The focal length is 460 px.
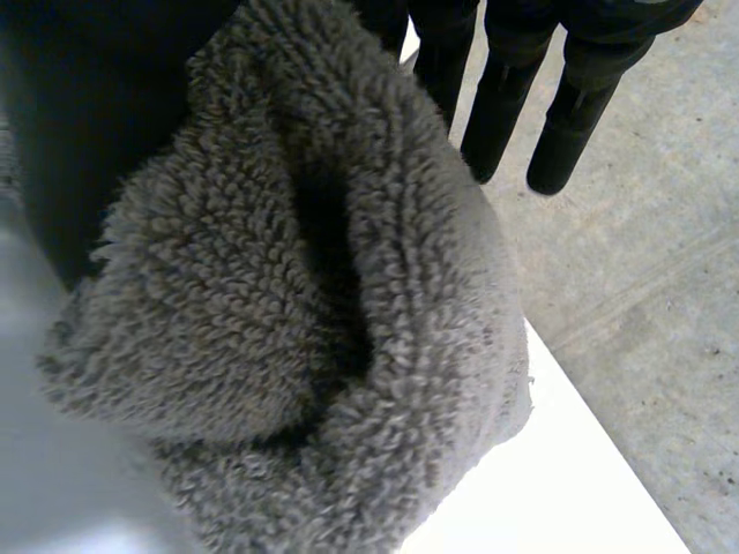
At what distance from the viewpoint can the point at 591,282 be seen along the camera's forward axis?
0.60 meters

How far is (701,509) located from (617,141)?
455mm

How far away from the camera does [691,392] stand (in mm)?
514

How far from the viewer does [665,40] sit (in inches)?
23.81

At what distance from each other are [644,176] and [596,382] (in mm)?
275

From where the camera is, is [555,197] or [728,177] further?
[555,197]

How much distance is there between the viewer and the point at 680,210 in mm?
557

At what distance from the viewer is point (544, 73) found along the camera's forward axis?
2.278 ft

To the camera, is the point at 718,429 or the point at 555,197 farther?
the point at 555,197

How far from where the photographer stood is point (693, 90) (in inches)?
22.64

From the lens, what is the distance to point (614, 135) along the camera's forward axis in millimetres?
619

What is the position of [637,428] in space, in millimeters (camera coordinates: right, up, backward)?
(324, -185, -536)

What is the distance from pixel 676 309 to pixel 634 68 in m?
0.34

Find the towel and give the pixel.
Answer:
(336,313)

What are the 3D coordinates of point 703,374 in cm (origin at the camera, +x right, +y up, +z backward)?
(38.4, -11.5, -51.1)

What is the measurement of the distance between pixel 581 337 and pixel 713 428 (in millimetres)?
164

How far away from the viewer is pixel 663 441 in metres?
0.52
